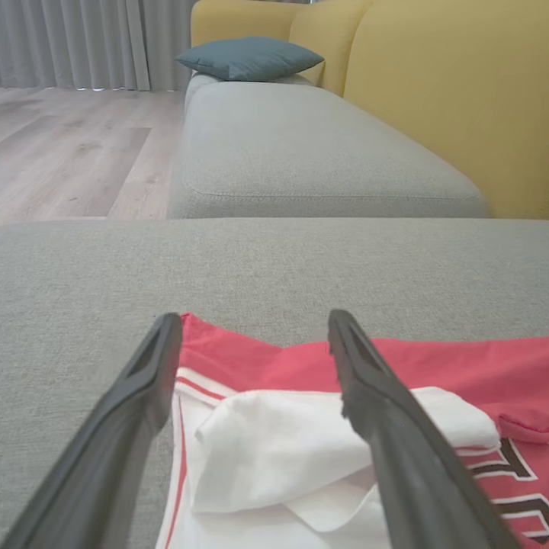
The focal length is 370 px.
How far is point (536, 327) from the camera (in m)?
0.27
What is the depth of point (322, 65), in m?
1.64
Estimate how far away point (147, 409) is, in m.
0.08
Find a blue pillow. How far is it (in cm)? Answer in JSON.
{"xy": [249, 58], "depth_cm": 146.1}
